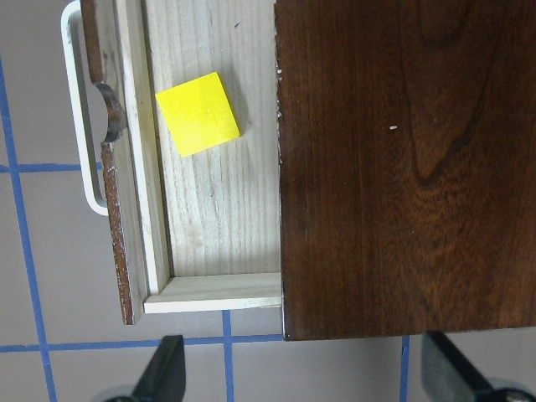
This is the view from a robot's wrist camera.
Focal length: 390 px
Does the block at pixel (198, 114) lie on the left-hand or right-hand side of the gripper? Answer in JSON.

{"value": "left"}

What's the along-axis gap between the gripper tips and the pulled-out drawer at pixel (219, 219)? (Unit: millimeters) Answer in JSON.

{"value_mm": 198}

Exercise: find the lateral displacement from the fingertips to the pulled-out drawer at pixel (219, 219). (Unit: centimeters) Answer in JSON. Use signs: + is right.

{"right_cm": -6.0}

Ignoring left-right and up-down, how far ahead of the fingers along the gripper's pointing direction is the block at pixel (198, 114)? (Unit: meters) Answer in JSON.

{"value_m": 0.140}

